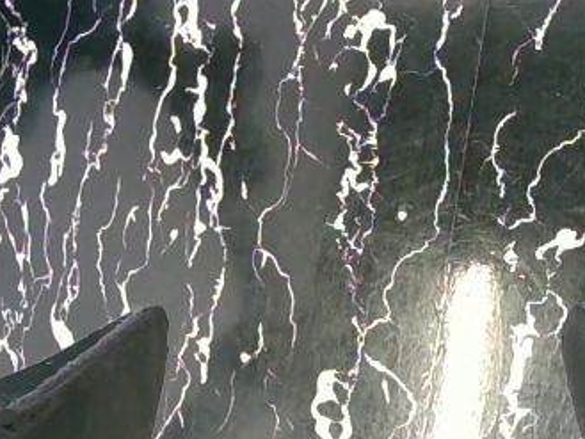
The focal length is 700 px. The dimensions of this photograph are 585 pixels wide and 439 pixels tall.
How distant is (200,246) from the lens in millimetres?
425

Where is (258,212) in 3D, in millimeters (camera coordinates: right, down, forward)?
(-18, -4, 401)

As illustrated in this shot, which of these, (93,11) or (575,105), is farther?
(93,11)

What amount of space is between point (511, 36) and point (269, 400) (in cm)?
23.1

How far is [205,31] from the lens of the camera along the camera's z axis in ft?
1.418

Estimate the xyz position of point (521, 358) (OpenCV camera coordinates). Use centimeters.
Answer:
(10.5, 6.4, 30.9)

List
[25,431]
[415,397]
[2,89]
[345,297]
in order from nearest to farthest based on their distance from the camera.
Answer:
[25,431], [415,397], [345,297], [2,89]

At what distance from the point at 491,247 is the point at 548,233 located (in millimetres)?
28

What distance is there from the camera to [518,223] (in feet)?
1.030

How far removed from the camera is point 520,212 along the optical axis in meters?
0.314

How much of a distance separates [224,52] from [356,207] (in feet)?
0.430

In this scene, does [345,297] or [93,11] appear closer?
[345,297]

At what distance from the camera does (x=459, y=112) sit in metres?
0.334

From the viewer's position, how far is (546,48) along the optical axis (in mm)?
311

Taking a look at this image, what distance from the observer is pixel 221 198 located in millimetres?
417

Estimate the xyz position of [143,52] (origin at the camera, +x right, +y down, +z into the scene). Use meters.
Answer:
(-0.095, -0.107, 0.462)

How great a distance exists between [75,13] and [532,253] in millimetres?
359

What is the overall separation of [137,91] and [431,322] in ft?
0.811

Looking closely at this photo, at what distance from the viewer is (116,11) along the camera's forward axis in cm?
47.8

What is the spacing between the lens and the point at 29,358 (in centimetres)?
51.1

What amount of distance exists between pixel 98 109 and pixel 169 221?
101mm

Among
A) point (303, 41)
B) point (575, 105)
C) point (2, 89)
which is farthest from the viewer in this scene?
point (2, 89)

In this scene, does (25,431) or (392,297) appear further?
(392,297)
